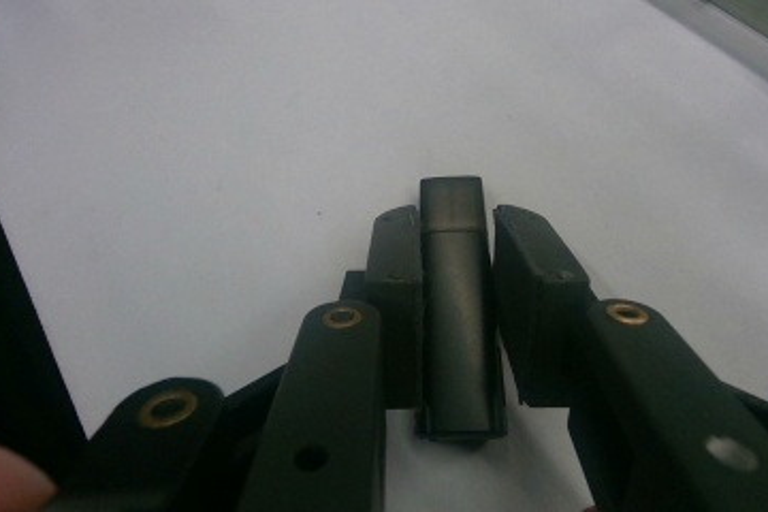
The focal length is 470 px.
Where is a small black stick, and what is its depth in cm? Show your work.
Pixel: (457, 297)
Edge pixels: (461, 178), (461, 440)
Size in the image = 440 − 178 = 262 px
Physical size ≈ 5.5 cm
Distance = focal length × physical size / size in the image = 470 × 5.5 / 262 = 9.9 cm
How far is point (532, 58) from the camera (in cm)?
14.3
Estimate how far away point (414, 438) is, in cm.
9.4
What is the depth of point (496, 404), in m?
0.086
